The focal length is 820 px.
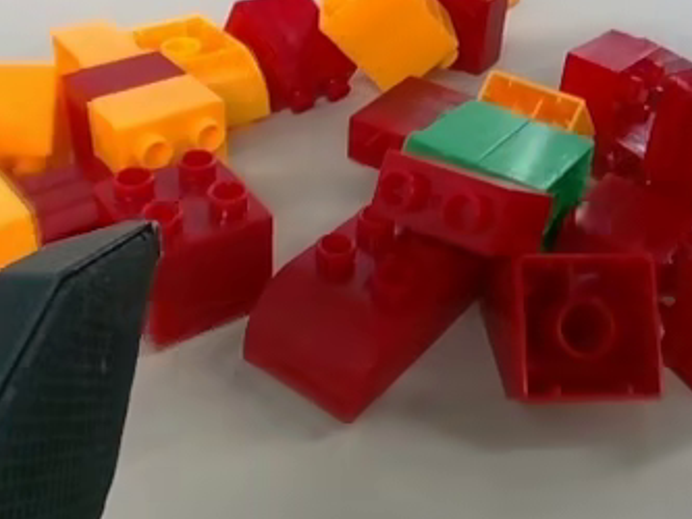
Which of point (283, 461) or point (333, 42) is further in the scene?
point (333, 42)

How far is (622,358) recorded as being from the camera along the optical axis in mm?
164

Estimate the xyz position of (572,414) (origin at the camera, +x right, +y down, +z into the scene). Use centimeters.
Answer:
(4.8, 3.3, 17.5)

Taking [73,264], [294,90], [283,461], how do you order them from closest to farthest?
[73,264] < [283,461] < [294,90]

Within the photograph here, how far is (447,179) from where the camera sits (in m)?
0.172

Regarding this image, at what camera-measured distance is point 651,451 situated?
168mm

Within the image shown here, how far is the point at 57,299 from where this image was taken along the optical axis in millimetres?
75

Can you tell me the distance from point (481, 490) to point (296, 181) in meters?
0.115

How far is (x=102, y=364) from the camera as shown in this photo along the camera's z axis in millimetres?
86

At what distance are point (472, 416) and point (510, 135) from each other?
6.9 centimetres

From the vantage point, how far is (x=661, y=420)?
6.87 inches

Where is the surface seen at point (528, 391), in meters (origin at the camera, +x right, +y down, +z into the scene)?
(0.037, 0.026, 0.165)

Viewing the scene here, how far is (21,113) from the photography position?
0.723 ft

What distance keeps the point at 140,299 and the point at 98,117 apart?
12.2 cm

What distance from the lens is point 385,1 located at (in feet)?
0.829

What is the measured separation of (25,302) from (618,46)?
22.0 cm

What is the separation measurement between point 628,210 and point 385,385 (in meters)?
0.077

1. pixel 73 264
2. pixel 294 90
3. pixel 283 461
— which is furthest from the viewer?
pixel 294 90

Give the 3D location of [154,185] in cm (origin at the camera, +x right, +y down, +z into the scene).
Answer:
(-4.3, -1.7, 18.6)

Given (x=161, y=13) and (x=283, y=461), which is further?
(x=161, y=13)

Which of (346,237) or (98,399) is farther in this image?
(346,237)

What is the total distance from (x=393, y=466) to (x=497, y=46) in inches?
7.70

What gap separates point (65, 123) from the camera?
0.738 ft
